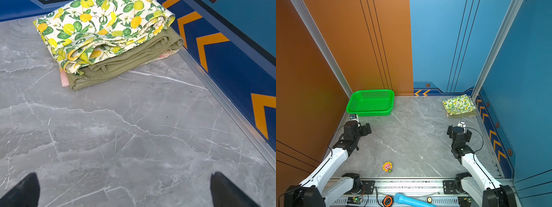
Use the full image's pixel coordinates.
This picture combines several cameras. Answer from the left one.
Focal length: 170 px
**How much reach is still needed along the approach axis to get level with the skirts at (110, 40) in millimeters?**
231

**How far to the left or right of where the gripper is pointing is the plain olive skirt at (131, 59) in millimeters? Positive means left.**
-17

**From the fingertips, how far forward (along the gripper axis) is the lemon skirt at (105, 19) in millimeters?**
299

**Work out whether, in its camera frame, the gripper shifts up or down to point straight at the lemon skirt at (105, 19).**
up

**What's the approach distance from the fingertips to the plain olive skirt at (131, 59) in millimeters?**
237

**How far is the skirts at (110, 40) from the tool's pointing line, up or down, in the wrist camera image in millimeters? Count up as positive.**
15

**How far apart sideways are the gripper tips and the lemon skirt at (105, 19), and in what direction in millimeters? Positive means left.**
33

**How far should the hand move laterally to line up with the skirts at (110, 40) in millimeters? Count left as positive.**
20

